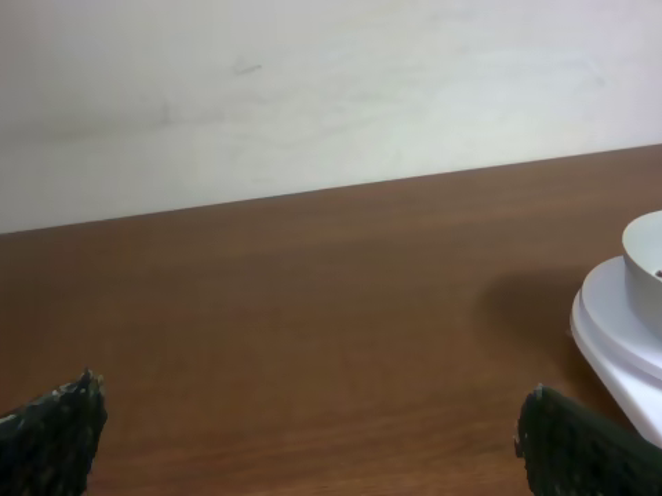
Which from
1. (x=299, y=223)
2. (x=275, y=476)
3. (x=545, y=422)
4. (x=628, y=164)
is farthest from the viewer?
(x=628, y=164)

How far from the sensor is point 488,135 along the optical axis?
610mm

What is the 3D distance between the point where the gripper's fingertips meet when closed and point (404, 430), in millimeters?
212

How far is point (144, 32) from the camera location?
513 mm

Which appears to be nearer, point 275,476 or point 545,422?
point 545,422

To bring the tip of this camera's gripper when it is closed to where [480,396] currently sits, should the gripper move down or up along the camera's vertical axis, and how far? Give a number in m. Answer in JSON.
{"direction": "down", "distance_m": 0.065}

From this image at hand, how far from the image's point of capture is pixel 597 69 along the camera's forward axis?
22.77 inches

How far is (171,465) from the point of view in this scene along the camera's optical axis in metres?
0.28

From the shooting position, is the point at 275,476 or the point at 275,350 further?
the point at 275,350

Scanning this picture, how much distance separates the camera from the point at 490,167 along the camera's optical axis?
633 mm

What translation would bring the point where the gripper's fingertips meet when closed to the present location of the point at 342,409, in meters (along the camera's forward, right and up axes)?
(0.207, 0.011, -0.076)

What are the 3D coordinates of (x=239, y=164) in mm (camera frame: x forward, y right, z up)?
(601, -124, 112)

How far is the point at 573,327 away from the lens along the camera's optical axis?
325mm

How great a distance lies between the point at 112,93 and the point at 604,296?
0.56 metres

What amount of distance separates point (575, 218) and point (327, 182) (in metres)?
0.31

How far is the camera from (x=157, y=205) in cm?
61.8

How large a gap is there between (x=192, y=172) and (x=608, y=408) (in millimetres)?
522

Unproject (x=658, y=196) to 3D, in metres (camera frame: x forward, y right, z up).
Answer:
(0.508, 0.368, 0.058)

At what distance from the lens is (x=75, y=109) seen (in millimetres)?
546

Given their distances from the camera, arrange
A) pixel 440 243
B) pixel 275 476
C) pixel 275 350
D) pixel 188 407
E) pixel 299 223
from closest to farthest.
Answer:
pixel 275 476
pixel 188 407
pixel 275 350
pixel 440 243
pixel 299 223

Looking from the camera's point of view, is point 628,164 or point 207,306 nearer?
point 207,306

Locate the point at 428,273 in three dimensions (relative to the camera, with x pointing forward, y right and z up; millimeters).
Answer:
(428, 92, -24)

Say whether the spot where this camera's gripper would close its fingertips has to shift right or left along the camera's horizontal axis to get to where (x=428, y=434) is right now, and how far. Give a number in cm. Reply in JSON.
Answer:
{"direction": "right", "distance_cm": 6.4}

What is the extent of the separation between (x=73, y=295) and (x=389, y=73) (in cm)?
44.5

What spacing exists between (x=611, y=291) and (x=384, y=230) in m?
0.24

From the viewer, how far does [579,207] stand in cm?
50.7

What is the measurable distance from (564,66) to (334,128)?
302 millimetres
